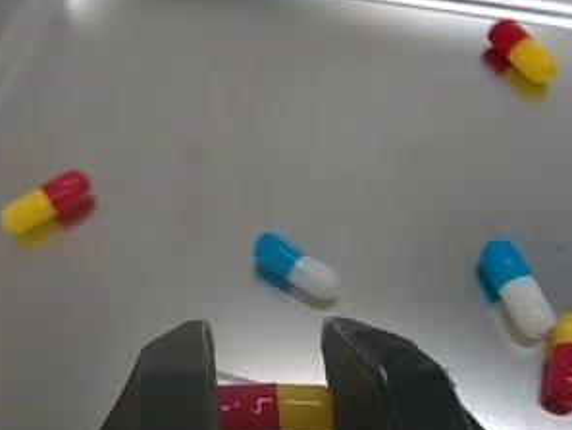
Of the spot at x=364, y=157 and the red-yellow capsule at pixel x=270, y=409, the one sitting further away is the spot at x=364, y=157.
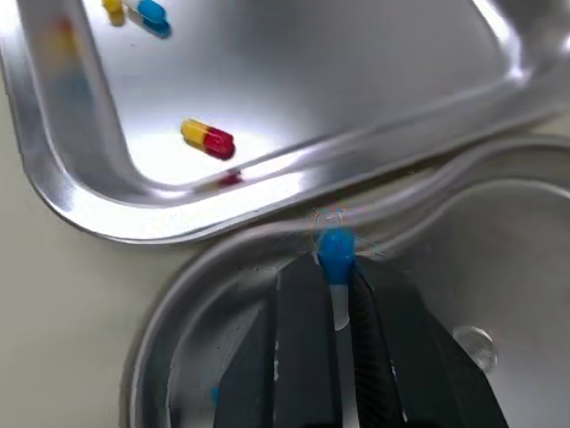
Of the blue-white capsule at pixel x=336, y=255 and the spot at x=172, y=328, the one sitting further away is the spot at x=172, y=328.
